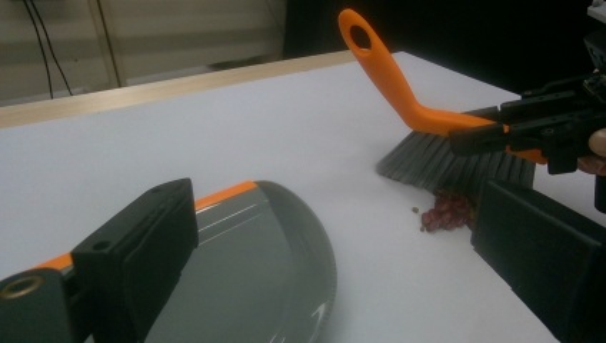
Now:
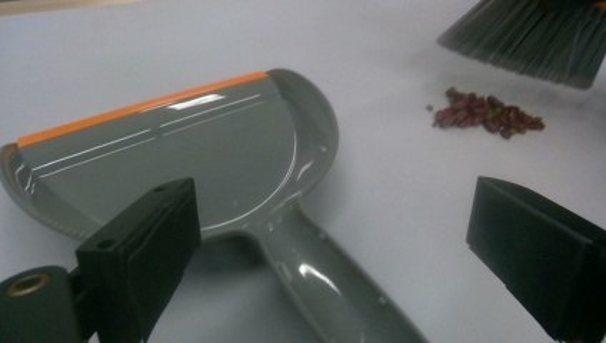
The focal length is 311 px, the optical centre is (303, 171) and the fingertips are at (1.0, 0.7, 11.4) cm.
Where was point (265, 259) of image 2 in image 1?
out of view
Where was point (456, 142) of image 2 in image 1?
[446, 244]
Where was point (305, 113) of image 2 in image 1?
[297, 228]
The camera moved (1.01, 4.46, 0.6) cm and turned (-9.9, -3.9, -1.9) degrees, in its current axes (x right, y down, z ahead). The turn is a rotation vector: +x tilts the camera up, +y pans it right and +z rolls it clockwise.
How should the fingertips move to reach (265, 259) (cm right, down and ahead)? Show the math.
Match in image 1: out of view, so can't triangulate
Depth by eye ≈ 15.7 cm
Right of the camera = (x − centre x) × depth / focal length = (265 − 303) × 15.7 / 311 = -1.9 cm
Down from the camera = (y − centre y) × depth / focal length = (259 − 171) × 15.7 / 311 = 4.4 cm
Offset = (right, down, depth) − fingertips = (-1.9, 4.4, 15.7) − (1.0, 0.7, 11.4) = (-2.9, 3.7, 4.3) cm
If I closed now, would that point be between the fingertips? no
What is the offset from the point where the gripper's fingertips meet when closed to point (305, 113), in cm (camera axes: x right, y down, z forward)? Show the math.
Match in image 1: (297, 228)
Lens distortion: small
With the camera's turn undone = (297, 228) rotated by (9.9, 3.9, 1.9) degrees = (317, 174)
Parallax in y = 174 − 113 = 61 px
Pixels from centre = 174 − 171 = 3 px
Depth = (focal length × move down − pixels from centre × move ahead) / parallax = (311 × 4.46 − 3 × 0.6) / 61 = (1387.06 − 1.8) / 61 = 1385.26 / 61 = 22.7 cm
Right of the camera = (x − centre x) × depth / focal length = (305 − 303) × 22.7 / 311 = 0.1 cm
Down from the camera = (y − centre y) × depth / focal length = (113 − 171) × 22.7 / 311 = -4.2 cm
Offset = (right, down, depth) − fingertips = (0.1, -4.2, 22.7) − (1.0, 0.7, 11.4) = (-0.9, -4.9, 11.3) cm
If I closed now, would that point be between the fingertips? no
